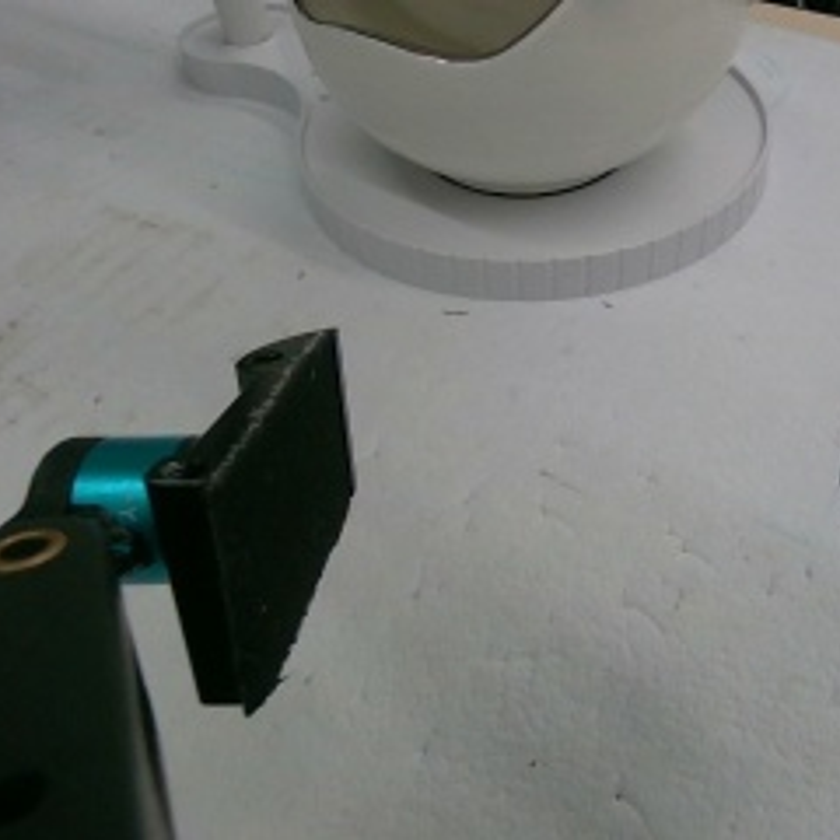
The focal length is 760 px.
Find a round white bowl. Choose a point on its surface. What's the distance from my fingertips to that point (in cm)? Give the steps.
Where the fingertips would meet: pixel (597, 478), depth ≈ 11.2 cm
Round white bowl: pixel (519, 120), depth ≈ 19.5 cm
Ahead = object depth − fingertip depth = 19.5 − 11.2 = 8.3 cm
Right of the fingertips ≈ -1.3 cm
Down from the fingertips ≈ -8.6 cm
Straight-line distance = √(ahead² + right² + down²) = √(8.3² + (-1.3)² + (-8.6)²) = 12.0 cm
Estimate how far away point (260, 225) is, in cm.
25.5
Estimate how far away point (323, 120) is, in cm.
27.3
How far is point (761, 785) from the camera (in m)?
0.140
